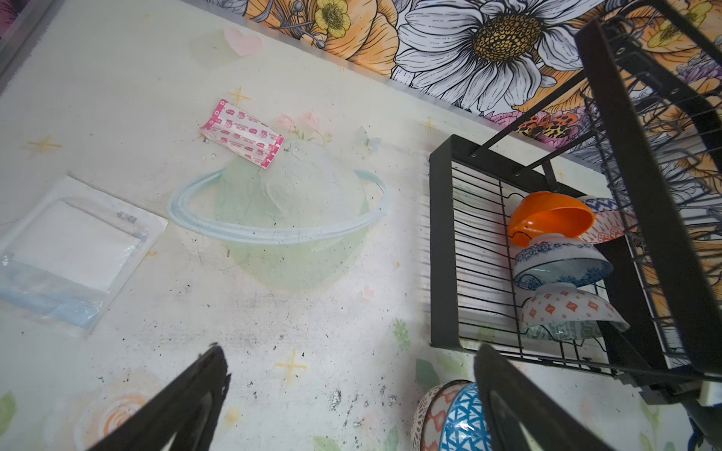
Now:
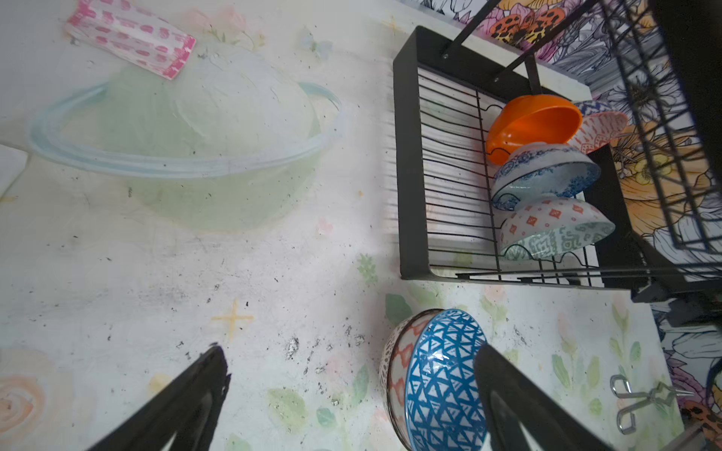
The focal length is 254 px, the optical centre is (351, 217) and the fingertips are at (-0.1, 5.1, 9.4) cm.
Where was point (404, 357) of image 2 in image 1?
[437, 422]
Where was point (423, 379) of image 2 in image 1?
[449, 447]
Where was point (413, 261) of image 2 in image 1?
[444, 332]
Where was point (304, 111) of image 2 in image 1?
[357, 193]
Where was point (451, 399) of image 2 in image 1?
out of view
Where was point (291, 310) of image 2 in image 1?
[337, 364]
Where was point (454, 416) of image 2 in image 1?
out of view
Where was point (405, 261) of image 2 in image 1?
[436, 330]
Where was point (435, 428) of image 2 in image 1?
out of view
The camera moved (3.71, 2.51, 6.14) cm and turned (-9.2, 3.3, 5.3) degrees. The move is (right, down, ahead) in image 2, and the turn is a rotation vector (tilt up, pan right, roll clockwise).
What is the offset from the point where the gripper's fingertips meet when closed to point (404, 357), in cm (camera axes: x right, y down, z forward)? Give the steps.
Match in image 1: (437, 422)
Lens distortion: small
Without the rotation = (437, 422) rotated by (9.2, -3.3, -5.3) degrees = (428, 352)
Disparity in x = 428 - 404 = 24 px
Pixels from centre = 428 - 351 = 77 px
Depth = (focal length × move right - pixels from centre × move ahead) / disparity = (254 × 3.71 - 77 × 6.14) / 24 = (942.34 - 472.78) / 24 = 469.56 / 24 = 19.6 cm
Right of the camera ≈ 4.0 cm
Down from the camera ≈ 10.2 cm
Offset = (right, down, depth) - fingertips = (4.0, 10.2, 19.6) - (-0.1, 5.1, 9.4) = (4.1, 5.1, 10.2) cm
Would the fingertips close on that exact spot? no
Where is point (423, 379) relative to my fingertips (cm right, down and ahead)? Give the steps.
Match in image 1: (449, 447)
Lens distortion: small
Without the rotation = (449, 447) rotated by (9.2, -3.3, -5.3) degrees = (439, 370)
Disparity in x = 439 - 423 = 16 px
Pixels from centre = 439 - 351 = 88 px
Depth = (focal length × move right - pixels from centre × move ahead) / disparity = (254 × 3.71 - 88 × 6.14) / 16 = (942.34 - 540.32) / 16 = 402.02 / 16 = 25.1 cm
Right of the camera ≈ 7.2 cm
Down from the camera ≈ 15.0 cm
Offset = (right, down, depth) - fingertips = (7.2, 15.0, 25.1) - (-0.1, 5.1, 9.4) = (7.3, 9.9, 15.7) cm
Would the fingertips close on that exact spot? no
